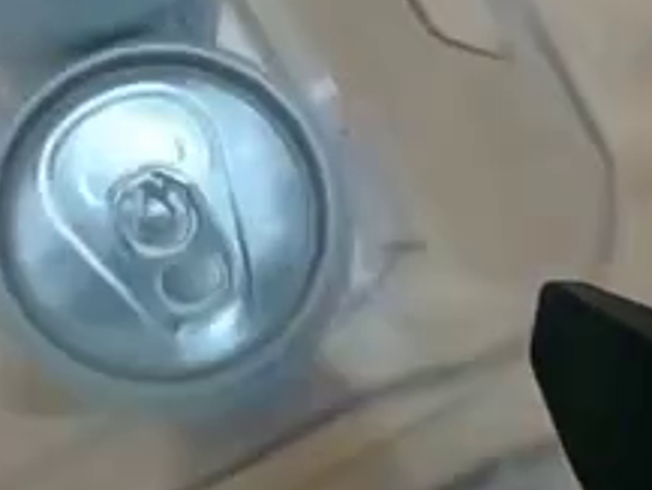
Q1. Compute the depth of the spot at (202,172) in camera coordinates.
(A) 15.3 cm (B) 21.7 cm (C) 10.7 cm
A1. (A)

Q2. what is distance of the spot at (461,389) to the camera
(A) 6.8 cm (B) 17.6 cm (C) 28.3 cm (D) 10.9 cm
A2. (C)

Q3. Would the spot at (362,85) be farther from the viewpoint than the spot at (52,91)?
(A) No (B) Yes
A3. (B)

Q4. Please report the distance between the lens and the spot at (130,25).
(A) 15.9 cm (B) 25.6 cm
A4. (A)

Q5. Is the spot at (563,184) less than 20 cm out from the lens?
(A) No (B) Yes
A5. (A)

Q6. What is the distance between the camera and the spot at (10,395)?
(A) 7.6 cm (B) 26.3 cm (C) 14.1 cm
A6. (B)

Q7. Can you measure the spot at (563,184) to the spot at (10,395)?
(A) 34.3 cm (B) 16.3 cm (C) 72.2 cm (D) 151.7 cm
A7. (B)

